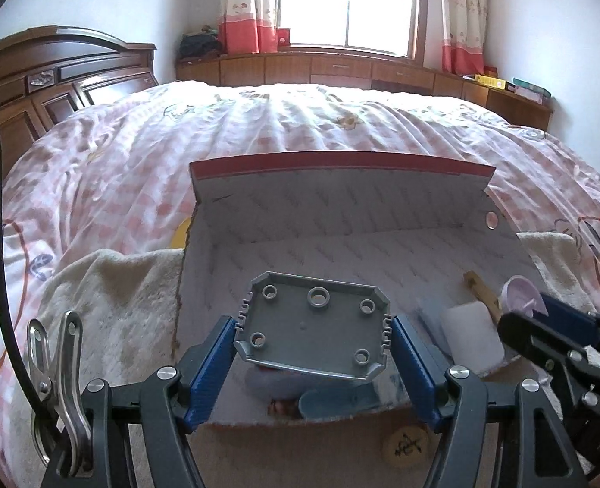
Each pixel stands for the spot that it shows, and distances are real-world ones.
**Determine the distance from pixel (296, 245) to pixel (220, 178). A rough figure will do. Spell it out.**
Nine centimetres.

**Is pixel (227, 305) more than 40 centimetres from where the picture was taken? (yes/no)**
No.

**does pixel (144, 240) exceed 50 centimetres in distance from the camera
(yes/no)**
No.

**Work out how far pixel (232, 469) is from the camera's viewpoint. A rough figure will do. Spell it out.**
Twelve centimetres.

